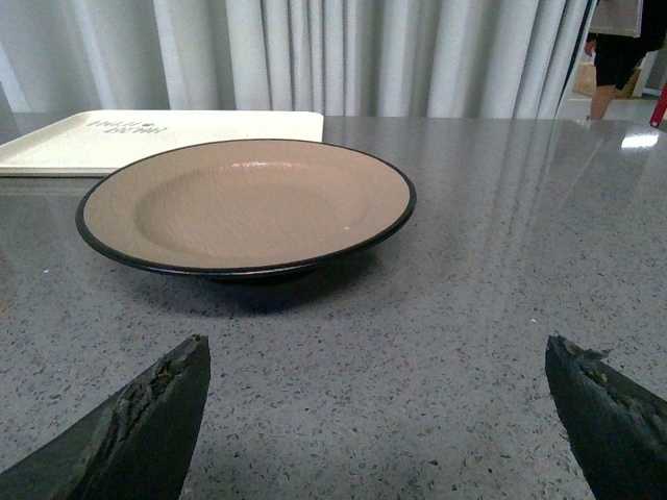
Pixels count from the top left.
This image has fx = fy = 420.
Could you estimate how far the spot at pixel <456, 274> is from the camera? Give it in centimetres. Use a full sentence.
The spot at pixel <456, 274> lies at roughly 28.8 cm from the camera.

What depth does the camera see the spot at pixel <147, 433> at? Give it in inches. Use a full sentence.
The spot at pixel <147, 433> is at a depth of 2.9 in.

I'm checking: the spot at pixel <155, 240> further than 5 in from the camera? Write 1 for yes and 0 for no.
1

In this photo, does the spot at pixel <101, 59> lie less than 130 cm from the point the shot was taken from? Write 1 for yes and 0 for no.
1

